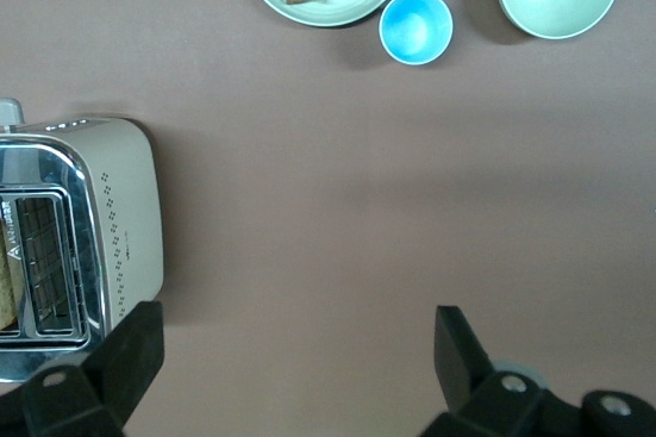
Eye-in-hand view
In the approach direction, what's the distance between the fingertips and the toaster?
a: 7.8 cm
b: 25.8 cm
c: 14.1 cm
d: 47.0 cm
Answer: b
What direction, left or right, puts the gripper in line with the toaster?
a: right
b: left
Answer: b
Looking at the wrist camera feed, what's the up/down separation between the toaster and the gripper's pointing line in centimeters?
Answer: 1.2 cm up
